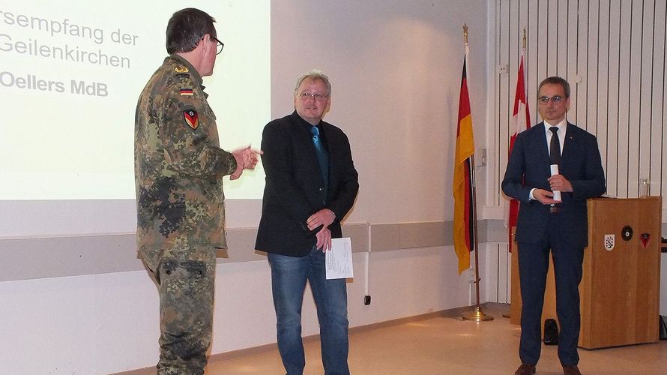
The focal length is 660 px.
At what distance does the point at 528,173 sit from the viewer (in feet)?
12.2

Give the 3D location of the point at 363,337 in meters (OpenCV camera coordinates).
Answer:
(0.22, 1.12, 4.95)

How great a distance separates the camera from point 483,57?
6.44m

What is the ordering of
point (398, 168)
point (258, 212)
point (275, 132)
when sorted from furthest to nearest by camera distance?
point (398, 168) → point (258, 212) → point (275, 132)

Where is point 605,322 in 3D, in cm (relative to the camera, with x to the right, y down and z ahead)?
(184, 91, 448)

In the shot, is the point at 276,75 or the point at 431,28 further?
the point at 431,28

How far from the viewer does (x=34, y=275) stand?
328 cm

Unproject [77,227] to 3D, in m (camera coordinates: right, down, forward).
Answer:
(-1.34, 0.21, 3.46)

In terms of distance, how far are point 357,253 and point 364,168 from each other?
2.16 ft

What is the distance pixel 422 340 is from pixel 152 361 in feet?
6.57

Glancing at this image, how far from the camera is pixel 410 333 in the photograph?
16.7ft

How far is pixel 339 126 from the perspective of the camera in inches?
194

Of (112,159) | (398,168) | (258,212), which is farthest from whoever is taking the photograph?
(398,168)

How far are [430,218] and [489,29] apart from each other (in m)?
2.04

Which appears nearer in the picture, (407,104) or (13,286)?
(13,286)

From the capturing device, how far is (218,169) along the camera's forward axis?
2170 millimetres

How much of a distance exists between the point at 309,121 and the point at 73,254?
4.68 feet

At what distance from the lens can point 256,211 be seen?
435 centimetres

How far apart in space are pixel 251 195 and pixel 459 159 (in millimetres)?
2216

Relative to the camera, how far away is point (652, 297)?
471 cm

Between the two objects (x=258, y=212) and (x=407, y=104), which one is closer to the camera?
(x=258, y=212)

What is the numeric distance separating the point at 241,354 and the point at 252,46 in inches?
78.0

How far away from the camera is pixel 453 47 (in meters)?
6.06
